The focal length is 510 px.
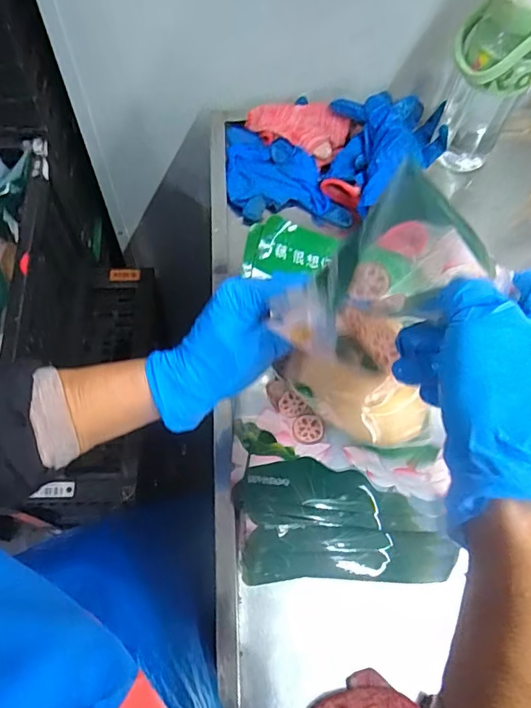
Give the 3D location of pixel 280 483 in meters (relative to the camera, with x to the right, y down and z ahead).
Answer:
(0.013, 0.118, 0.453)

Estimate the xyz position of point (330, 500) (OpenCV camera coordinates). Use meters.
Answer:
(0.059, 0.133, 0.454)

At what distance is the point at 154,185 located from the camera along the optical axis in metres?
0.896

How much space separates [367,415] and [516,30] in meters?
0.415

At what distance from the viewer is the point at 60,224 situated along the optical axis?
72.7 cm

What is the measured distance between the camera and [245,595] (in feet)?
1.453

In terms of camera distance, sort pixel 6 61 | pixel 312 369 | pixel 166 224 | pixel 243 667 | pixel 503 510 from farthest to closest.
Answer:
pixel 166 224 > pixel 6 61 > pixel 243 667 > pixel 312 369 > pixel 503 510

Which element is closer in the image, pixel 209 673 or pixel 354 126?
pixel 209 673

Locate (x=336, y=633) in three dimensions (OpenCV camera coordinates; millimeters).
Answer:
(64, 250, 437)

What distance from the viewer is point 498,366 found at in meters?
0.192

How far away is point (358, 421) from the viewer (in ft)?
1.304

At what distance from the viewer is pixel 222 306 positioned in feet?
1.101

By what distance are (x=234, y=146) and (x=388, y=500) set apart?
1.547 feet

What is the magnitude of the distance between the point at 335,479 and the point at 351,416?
9.8 centimetres

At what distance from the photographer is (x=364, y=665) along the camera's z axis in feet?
1.390

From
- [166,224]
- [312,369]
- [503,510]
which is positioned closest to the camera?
[503,510]

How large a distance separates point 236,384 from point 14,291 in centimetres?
37.2

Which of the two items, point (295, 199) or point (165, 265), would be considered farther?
point (165, 265)

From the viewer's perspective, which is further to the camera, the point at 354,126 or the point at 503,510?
the point at 354,126

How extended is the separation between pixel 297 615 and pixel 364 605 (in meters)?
0.062

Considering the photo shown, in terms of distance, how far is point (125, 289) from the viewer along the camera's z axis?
34.07 inches

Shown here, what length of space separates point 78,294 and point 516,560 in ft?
2.387

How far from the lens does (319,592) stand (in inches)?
17.72
